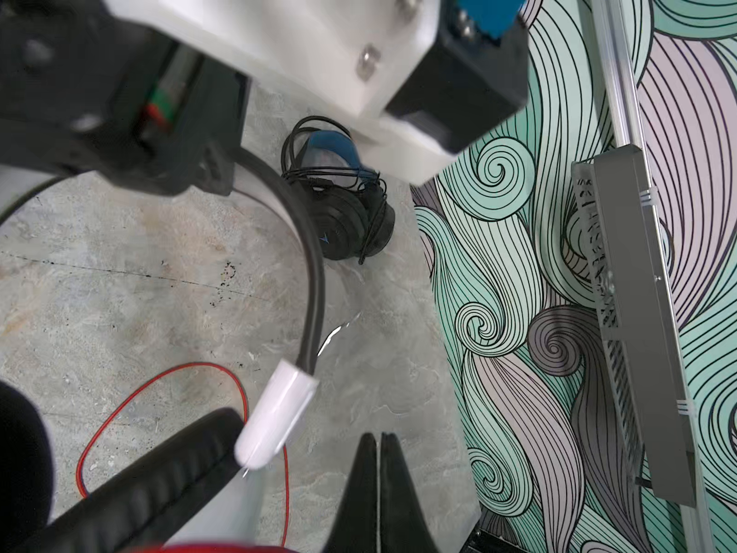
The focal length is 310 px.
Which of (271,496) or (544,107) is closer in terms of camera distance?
(271,496)

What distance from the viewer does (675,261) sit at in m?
0.43

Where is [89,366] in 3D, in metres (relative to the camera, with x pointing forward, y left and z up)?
(0.313, 0.272, -0.082)

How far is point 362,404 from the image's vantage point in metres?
0.53

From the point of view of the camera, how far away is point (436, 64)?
6.9 cm

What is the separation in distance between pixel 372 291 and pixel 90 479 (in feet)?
1.36

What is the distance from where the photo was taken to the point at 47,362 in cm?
29.5

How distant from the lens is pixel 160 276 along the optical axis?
360 millimetres

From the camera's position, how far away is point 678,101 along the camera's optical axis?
15.68 inches

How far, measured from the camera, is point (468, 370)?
2.313ft

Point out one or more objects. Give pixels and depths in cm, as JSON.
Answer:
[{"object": "back wall", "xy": [499, 267], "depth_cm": 61.7}]

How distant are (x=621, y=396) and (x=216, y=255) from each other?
0.53m

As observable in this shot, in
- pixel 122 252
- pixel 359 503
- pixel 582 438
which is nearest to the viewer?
pixel 359 503

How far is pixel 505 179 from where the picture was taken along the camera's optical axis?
577 mm

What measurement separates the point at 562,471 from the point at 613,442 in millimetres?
122

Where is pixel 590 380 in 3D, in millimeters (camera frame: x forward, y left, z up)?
(538, -390, -171)

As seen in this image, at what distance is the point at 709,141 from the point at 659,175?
0.06 meters

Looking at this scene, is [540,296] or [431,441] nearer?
[540,296]
